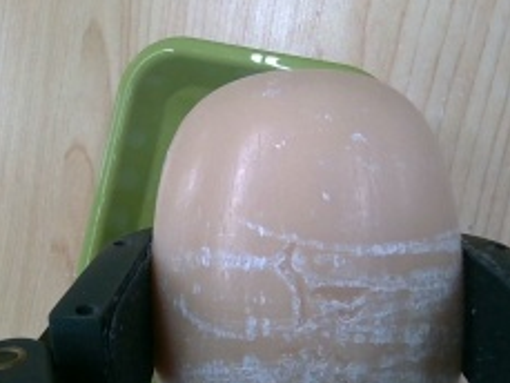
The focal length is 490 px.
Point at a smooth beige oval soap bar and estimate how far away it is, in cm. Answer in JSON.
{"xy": [308, 237], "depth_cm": 6.7}
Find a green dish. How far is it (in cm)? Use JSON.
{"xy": [183, 65], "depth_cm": 15.2}
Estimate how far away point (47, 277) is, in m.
0.202
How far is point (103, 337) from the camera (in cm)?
6.4
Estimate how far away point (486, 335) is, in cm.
7.5
